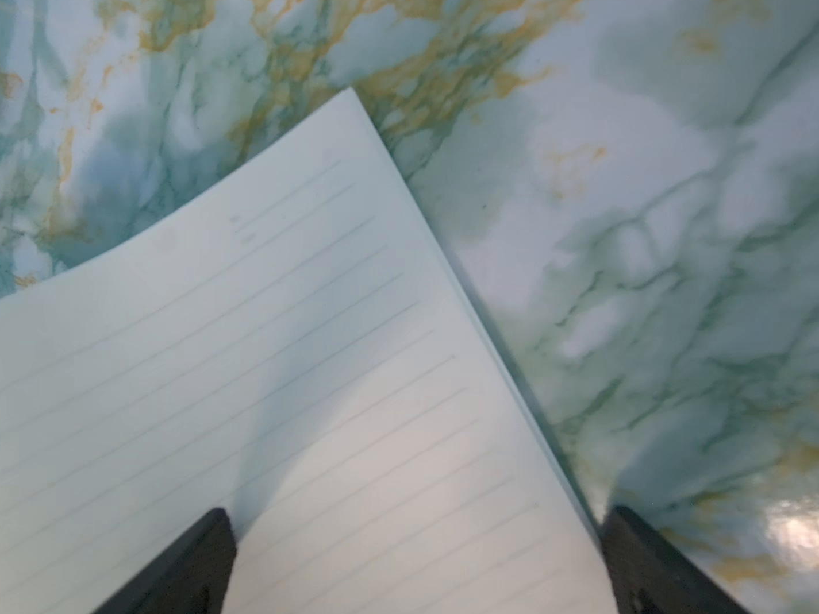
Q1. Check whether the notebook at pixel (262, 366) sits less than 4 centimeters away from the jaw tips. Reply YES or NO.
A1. NO

